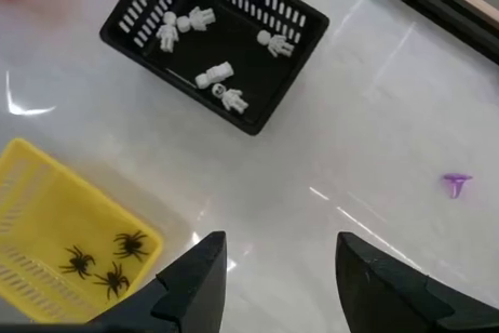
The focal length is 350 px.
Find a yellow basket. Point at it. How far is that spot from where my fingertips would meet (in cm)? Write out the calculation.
Where the fingertips would meet: pixel (288, 253), depth ≈ 10.9 cm
Yellow basket: pixel (9, 232), depth ≈ 32.9 cm
Forward = object depth − fingertip depth = 32.9 − 10.9 = 22.0 cm
Right of the fingertips ≈ -24.2 cm
Down from the fingertips ≈ 1.9 cm
Total distance = √(forward² + right² + down²) = √(22.0² + (-24.2)² + 1.9²) = 32.8 cm
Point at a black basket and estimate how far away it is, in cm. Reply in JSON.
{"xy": [127, 32], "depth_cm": 30.4}
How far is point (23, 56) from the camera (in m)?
0.34
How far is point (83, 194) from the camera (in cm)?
33.3
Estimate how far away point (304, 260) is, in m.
0.33
